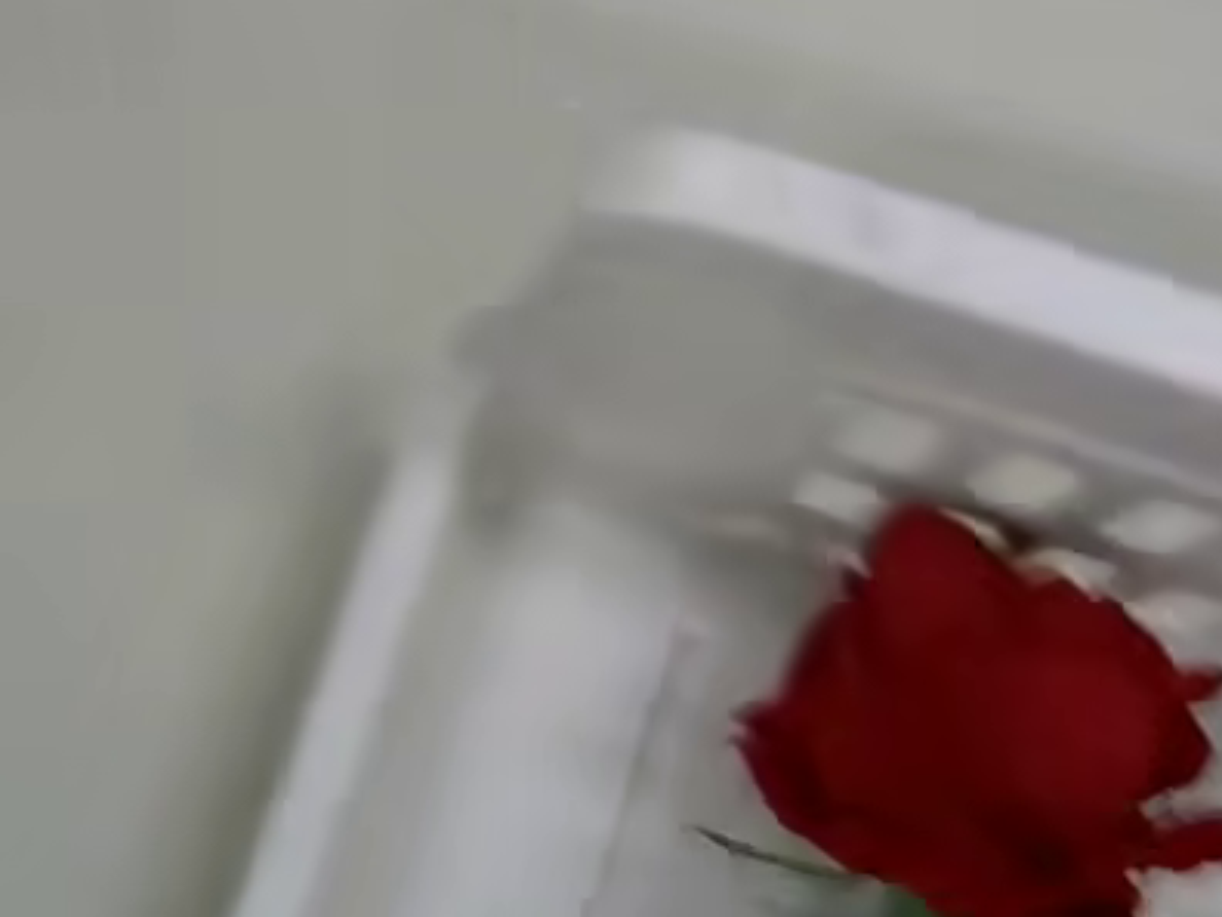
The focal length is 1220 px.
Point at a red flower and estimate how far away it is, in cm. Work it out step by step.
Location: (961, 727)
Edge pixels: (925, 899), (1111, 603)
Apparent size = √((1111 - 925)² + (899 - 603)²) = 350 px
True size ≈ 6.1 cm
Depth = focal length · true size / apparent size = 1220 · 6.1 / 350 = 21.3 cm
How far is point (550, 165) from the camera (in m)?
0.299
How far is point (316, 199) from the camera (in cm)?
29.9
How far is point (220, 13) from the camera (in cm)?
30.7
